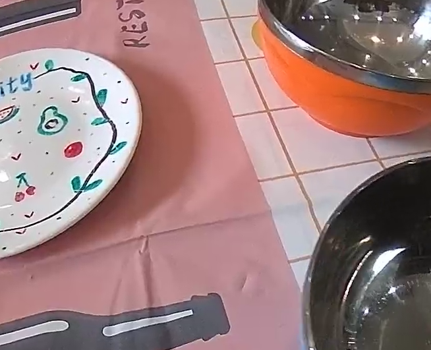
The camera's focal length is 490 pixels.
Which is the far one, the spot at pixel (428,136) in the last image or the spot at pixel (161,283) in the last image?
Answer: The spot at pixel (428,136) in the last image.
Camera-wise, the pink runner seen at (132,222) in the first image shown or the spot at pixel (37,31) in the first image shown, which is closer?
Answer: The pink runner seen at (132,222) in the first image shown.
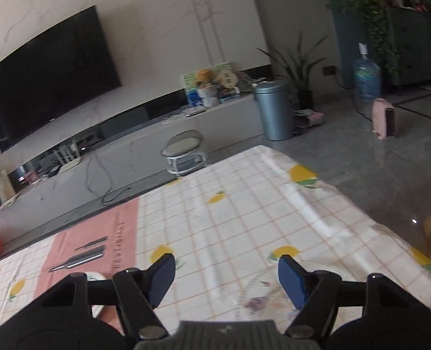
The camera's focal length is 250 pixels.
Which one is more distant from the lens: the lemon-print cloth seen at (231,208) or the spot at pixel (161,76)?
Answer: The spot at pixel (161,76).
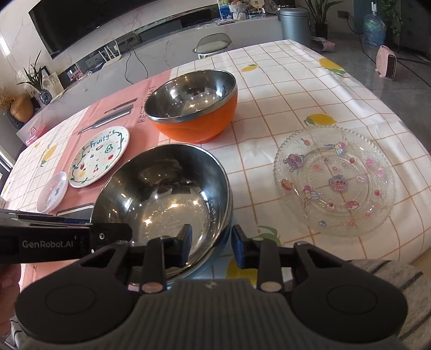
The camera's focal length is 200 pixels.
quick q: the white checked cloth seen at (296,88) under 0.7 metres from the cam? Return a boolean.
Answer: True
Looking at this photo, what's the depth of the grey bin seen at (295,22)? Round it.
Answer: 1.05 metres.
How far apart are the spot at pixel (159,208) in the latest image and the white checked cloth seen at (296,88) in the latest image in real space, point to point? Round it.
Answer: 0.30 metres.
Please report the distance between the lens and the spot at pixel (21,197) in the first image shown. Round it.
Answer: 0.24 metres.
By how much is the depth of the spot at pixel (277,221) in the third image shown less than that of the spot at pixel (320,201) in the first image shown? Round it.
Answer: 0.05 metres.
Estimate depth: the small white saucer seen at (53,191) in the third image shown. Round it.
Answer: 0.31 metres.
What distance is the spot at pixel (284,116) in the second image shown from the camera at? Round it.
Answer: 1.66 metres.
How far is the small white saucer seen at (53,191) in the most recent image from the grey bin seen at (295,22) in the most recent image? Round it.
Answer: 1.68 metres.
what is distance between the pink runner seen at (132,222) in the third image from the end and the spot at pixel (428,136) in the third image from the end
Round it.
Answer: 0.17 metres.
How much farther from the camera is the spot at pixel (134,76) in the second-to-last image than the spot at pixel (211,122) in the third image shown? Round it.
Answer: 1.52 metres.
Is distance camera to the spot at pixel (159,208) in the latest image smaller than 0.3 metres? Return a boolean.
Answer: True
